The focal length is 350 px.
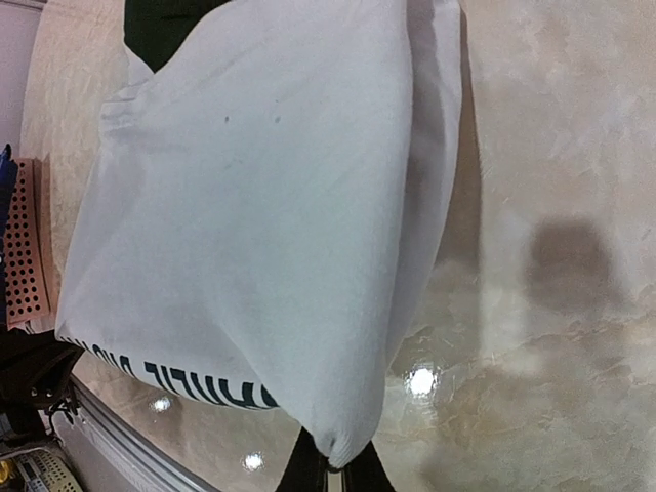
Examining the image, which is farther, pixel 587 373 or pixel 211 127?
pixel 211 127

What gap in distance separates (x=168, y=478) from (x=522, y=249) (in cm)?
41.7

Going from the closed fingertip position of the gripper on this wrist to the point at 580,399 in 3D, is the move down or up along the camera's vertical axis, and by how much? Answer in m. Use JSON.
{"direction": "down", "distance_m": 0.021}

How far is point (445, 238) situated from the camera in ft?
0.501

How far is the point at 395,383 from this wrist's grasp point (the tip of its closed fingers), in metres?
0.087

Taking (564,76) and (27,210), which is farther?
(27,210)

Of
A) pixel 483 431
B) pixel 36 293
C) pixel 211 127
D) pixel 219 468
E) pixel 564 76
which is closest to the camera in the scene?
pixel 564 76

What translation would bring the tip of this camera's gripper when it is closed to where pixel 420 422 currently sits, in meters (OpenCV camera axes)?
(0.047, 0.042, 0.073)

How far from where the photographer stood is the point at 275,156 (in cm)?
17.0

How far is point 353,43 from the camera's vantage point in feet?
0.464

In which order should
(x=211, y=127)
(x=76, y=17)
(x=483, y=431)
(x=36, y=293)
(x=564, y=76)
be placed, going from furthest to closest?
(x=36, y=293)
(x=76, y=17)
(x=211, y=127)
(x=483, y=431)
(x=564, y=76)

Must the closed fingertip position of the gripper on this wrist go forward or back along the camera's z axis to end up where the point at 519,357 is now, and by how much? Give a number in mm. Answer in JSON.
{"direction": "forward", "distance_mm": 47}

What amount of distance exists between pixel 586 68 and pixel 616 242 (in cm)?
7.7

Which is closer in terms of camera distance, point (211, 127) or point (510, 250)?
point (510, 250)

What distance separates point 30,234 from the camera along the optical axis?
1.380 ft

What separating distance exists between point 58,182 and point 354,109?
1.430ft

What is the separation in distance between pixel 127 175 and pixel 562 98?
0.285 m

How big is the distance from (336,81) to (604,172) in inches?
4.95

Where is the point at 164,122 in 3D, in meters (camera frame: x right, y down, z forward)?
(-0.114, -0.085, 0.214)

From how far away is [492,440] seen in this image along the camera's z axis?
14.8cm

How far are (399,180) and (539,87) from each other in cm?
7.9

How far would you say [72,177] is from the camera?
339 millimetres

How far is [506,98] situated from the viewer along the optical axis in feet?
0.431

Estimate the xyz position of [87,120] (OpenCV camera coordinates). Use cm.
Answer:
(-27.2, -14.0, 31.1)

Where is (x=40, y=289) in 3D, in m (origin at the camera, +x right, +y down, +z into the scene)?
(-0.464, 0.072, 0.425)

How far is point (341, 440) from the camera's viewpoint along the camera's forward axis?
0.073m

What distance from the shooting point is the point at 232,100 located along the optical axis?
183mm
